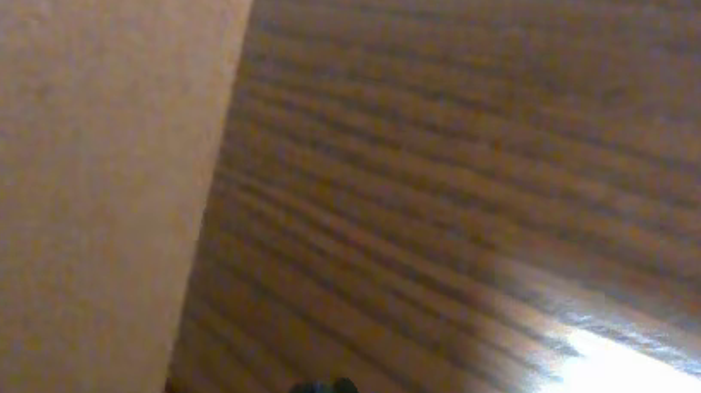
Question: Tell me the distance between the camera and the spot at (437,174). (Unit: inches)
Answer: Along the camera's viewing axis, the spot at (437,174) is 4.7 inches out.

Question: Tell me the distance between the camera and the spot at (413,198). (Unit: inches)
Answer: Along the camera's viewing axis, the spot at (413,198) is 4.9 inches out.

Question: Tell me the distance between the camera and the spot at (471,259). (Unit: inches)
Answer: Along the camera's viewing axis, the spot at (471,259) is 4.6 inches out.

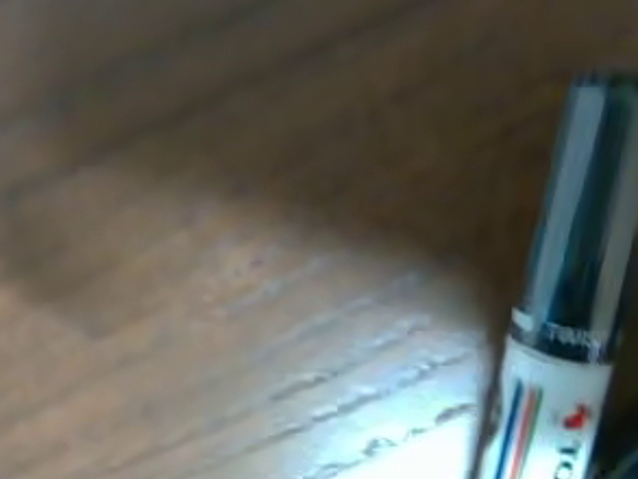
Question: Tell me the distance between the camera and the spot at (471,131). (Unit: inches)
Answer: Along the camera's viewing axis, the spot at (471,131) is 4.1 inches out.

Question: Tell me the distance between the camera and the spot at (497,373). (Unit: inches)
Answer: Along the camera's viewing axis, the spot at (497,373) is 4.4 inches out.

Question: Tell me the distance between the camera and the spot at (386,66). (Unit: inches)
Answer: Along the camera's viewing axis, the spot at (386,66) is 4.2 inches out.

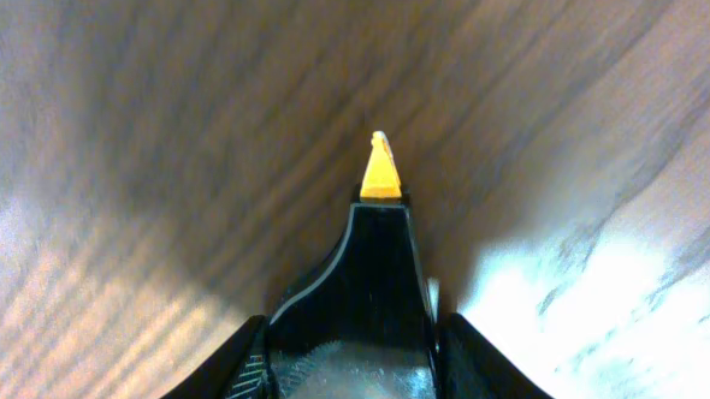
Question: Tell me the distance between the camera and the spot at (22,307). (Unit: inches)
Answer: Along the camera's viewing axis, the spot at (22,307) is 4.2 inches out.

Question: Tell me the distance between the camera and the spot at (699,71). (Unit: inches)
Answer: Along the camera's viewing axis, the spot at (699,71) is 2.8 inches out.

Question: Tell me the distance between the camera and the spot at (108,382). (Unit: inches)
Answer: Along the camera's viewing axis, the spot at (108,382) is 4.6 inches out.

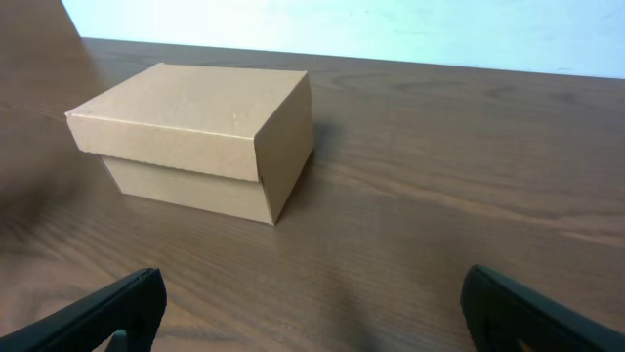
Question: Tell me the distance between the camera and the spot at (189,77). (Unit: inches)
Answer: Along the camera's viewing axis, the spot at (189,77) is 13.3 inches out.

Question: Tell me the distance between the camera and the spot at (594,209). (Unit: inches)
Answer: Along the camera's viewing axis, the spot at (594,209) is 11.5 inches out.

Question: Tell me the distance between the camera and the spot at (225,65). (Unit: inches)
Answer: Along the camera's viewing axis, the spot at (225,65) is 25.0 inches out.

